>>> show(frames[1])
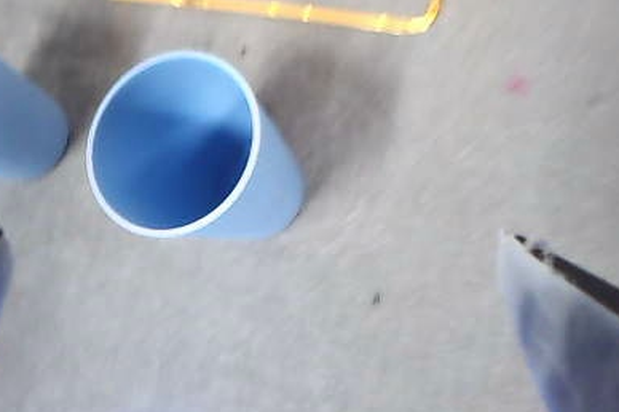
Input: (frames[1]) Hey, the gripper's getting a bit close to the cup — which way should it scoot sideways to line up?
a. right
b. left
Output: b
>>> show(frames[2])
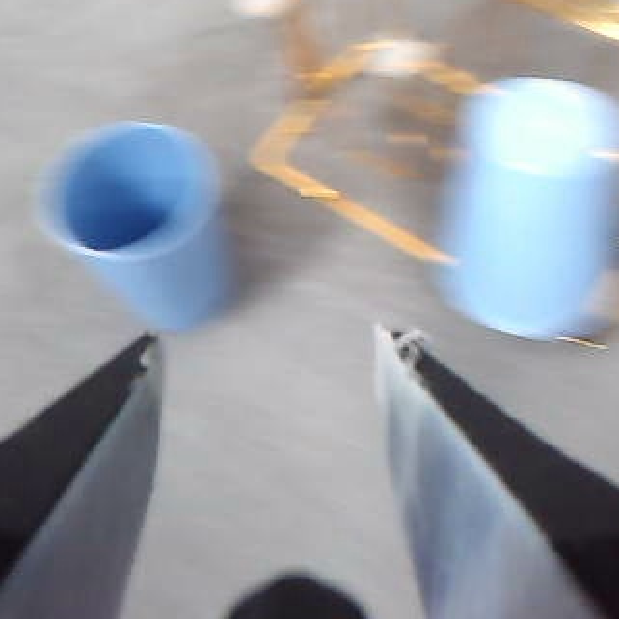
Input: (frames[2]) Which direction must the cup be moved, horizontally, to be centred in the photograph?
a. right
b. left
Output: a
